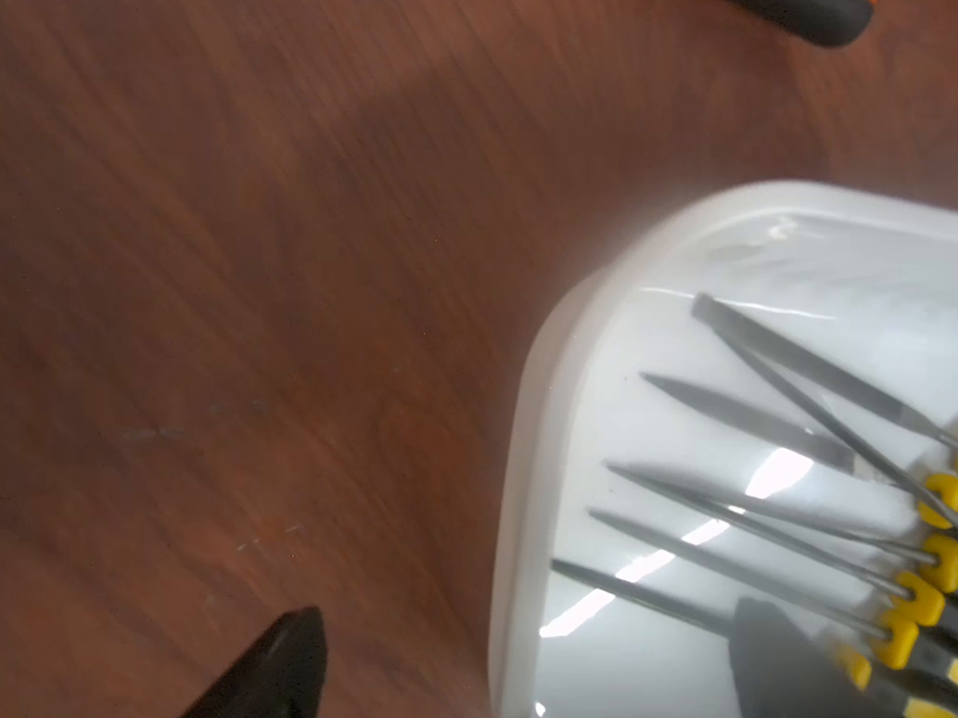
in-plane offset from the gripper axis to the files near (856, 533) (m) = right 0.106; down 0.055
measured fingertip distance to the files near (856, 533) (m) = 0.136
